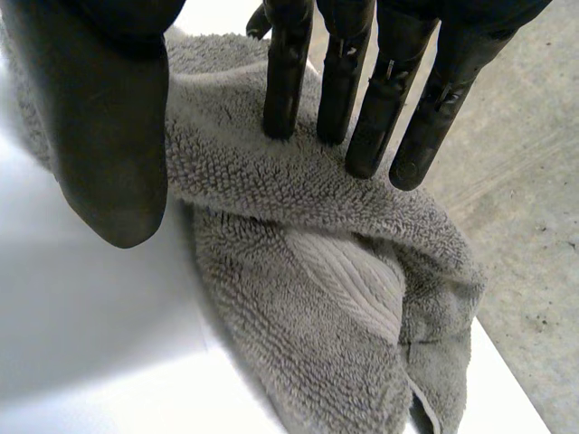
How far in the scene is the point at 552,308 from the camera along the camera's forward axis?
0.508 metres

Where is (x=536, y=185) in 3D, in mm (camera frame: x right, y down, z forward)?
(378, -43, 535)

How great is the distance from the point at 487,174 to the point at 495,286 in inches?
7.06

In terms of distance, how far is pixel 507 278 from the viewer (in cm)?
54.3

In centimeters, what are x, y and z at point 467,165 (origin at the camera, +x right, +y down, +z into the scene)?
(30.3, -8.2, 59.4)

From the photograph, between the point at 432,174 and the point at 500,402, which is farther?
the point at 432,174

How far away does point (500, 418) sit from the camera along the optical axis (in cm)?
41.5

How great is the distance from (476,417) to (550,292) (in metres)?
0.247

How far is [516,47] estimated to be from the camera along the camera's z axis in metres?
0.570

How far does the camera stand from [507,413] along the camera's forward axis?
1.418ft

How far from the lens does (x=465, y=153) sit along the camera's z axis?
598 mm

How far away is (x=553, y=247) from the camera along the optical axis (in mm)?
515

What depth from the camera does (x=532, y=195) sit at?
1.761 feet

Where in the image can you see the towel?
[317, 272]

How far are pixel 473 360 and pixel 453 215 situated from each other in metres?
0.238

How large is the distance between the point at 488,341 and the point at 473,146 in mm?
312

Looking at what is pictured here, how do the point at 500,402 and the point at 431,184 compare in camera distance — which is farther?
the point at 431,184
